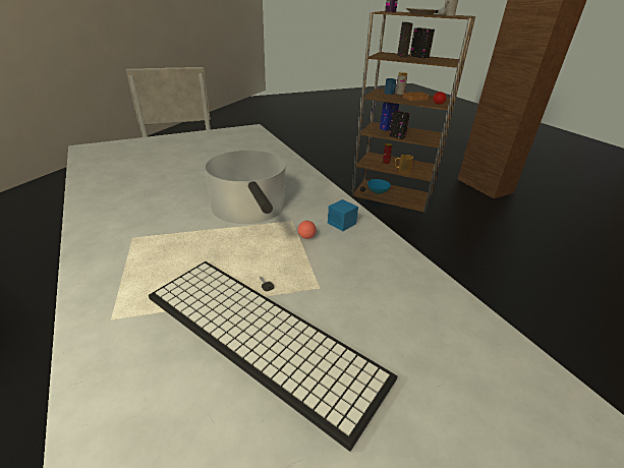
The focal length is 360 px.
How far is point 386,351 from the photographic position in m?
0.591

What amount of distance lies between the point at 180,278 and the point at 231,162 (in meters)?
0.412

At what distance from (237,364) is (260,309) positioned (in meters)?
0.108

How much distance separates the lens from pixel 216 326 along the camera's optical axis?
23.67 inches

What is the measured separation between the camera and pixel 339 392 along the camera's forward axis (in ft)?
1.668

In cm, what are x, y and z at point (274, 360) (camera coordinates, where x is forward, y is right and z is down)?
(54.9, -5.7, 19.1)

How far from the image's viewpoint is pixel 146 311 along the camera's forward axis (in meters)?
0.645

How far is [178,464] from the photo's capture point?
441mm

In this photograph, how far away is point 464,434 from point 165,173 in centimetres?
102.2

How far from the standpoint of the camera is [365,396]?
50.4 cm

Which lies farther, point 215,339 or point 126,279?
point 126,279

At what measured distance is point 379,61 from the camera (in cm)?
244.0

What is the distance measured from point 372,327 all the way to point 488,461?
24.6 centimetres

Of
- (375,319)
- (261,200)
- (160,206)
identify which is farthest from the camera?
(160,206)

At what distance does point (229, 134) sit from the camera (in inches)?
56.73

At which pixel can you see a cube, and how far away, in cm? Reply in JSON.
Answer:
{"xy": [342, 215], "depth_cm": 86.2}

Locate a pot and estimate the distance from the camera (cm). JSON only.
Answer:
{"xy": [237, 194], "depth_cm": 85.1}

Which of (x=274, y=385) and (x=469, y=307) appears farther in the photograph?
(x=469, y=307)

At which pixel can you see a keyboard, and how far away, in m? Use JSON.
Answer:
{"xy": [280, 351], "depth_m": 0.563}

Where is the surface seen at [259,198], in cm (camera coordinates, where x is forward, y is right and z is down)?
(72.6, -10.5, -7.0)
